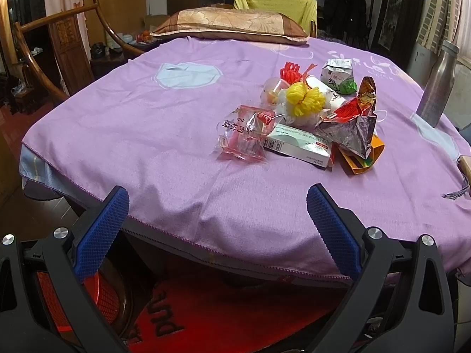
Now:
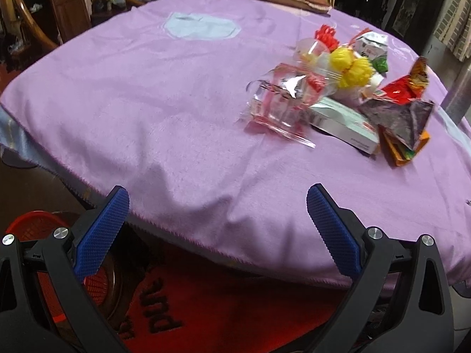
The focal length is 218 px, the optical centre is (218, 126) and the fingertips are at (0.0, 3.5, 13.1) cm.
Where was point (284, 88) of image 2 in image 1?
[239, 125]
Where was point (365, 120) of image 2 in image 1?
[319, 139]
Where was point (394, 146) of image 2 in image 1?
[350, 158]
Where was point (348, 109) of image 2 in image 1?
[304, 133]
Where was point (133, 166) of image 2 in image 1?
[136, 188]
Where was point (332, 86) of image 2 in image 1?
[290, 116]
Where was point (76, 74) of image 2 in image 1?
[88, 123]
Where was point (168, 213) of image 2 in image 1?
[161, 218]
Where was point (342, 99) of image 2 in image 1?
[302, 125]
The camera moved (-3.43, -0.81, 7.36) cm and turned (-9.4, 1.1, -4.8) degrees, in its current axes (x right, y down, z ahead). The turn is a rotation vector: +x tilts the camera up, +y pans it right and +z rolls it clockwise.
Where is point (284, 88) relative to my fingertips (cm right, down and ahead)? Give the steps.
Same point in image 1: (239, 125)
Lens distortion: small
With the camera's turn undone = (239, 125) rotated by (9.4, -1.1, 4.8) degrees = (237, 91)
Parallax in x = 237 − 284 = -47 px
Pixels from centre = 237 − 218 = 19 px
Depth = (focal length × move right − pixels from centre × move ahead) ÷ parallax = (218 × (-3.43) − 19 × 7.36) ÷ (-47) = (-747.74 − 139.84) ÷ (-47) = -887.58 ÷ (-47) = 18.9 cm
Right of the camera ≈ 6.0 cm
Down from the camera ≈ -3.4 cm
From the fingertips = (right, down, depth) − fingertips = (6.0, -3.4, 18.9) − (0.0, 3.5, 13.1) = (6.0, -6.9, 5.8) cm
Between the fingers? no
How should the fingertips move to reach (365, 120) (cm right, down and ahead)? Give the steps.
Same point in image 1: (319, 139)
Lens distortion: too large to triangulate
Estimated depth ≈ 20.6 cm
Right of the camera ≈ 16.7 cm
Down from the camera ≈ -0.7 cm
From the fingertips = (right, down, depth) − fingertips = (16.7, -0.7, 20.6) − (0.0, 3.5, 13.1) = (16.7, -4.2, 7.5) cm
Between the fingers? no
